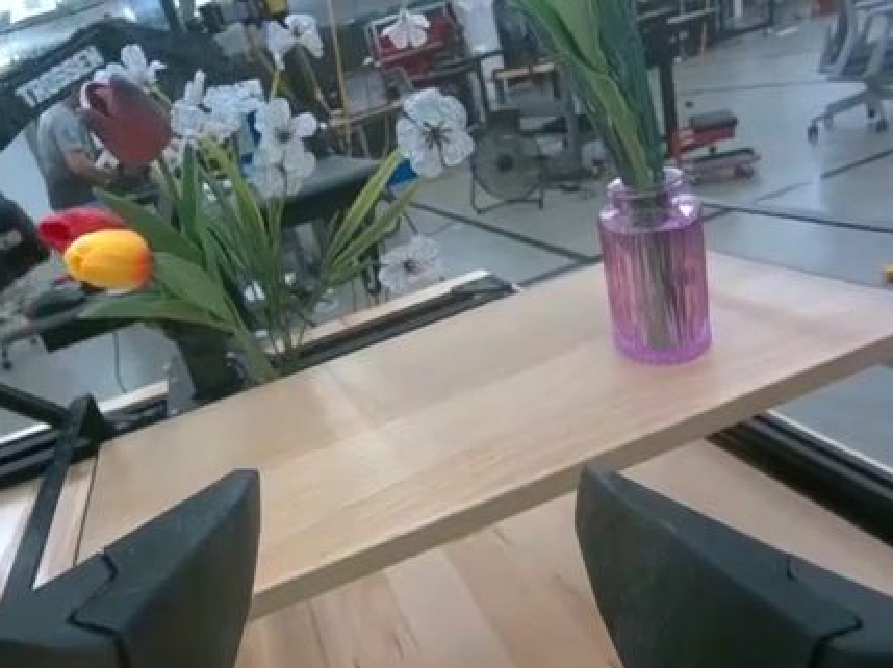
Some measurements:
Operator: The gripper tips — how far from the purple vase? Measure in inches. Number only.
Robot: 9.4
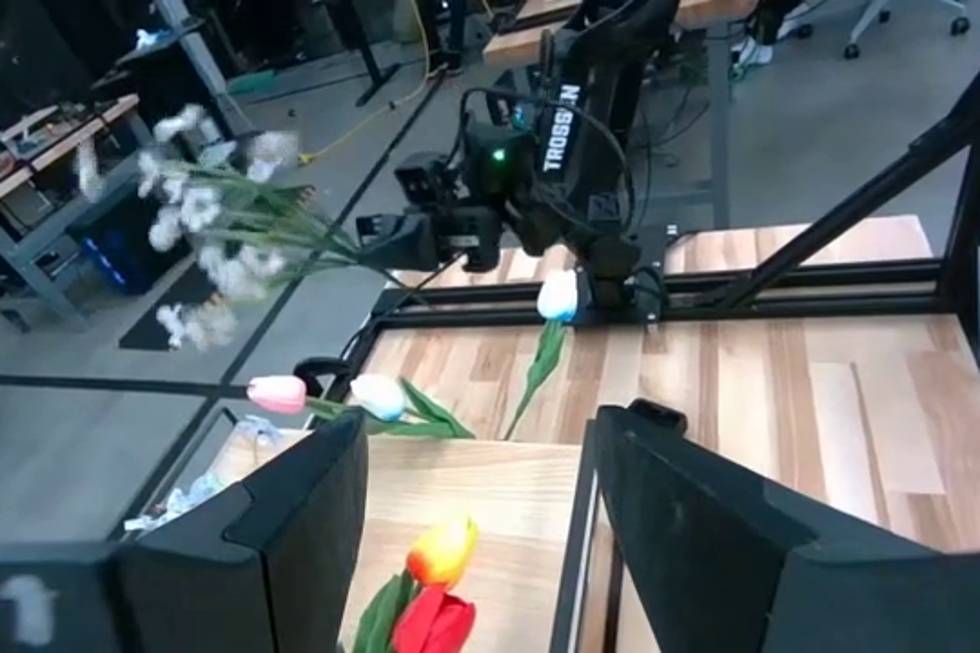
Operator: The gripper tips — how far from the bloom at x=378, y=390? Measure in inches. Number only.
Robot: 15.6
